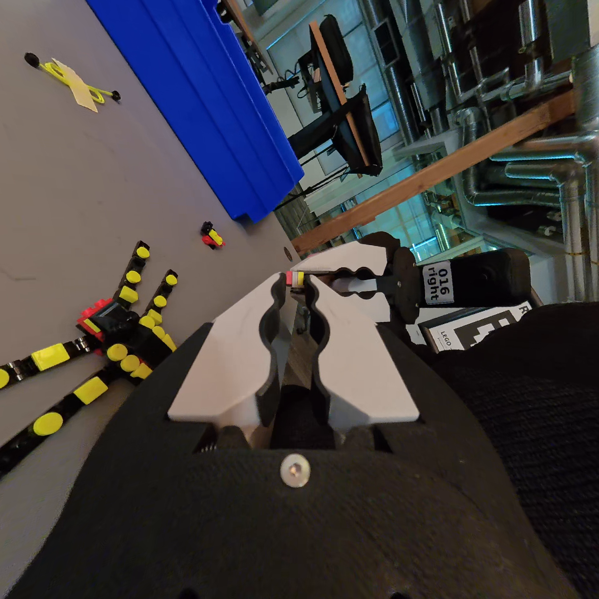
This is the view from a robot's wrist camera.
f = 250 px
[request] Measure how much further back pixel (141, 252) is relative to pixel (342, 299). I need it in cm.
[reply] 6.6 centimetres.
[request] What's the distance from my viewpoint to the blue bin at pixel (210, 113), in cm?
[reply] 28.5 centimetres.
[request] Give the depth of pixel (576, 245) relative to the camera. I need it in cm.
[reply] 219.6 centimetres.
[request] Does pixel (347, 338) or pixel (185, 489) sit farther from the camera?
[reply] Pixel (347, 338).
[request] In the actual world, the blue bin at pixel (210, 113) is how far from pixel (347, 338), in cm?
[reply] 32.1 centimetres.
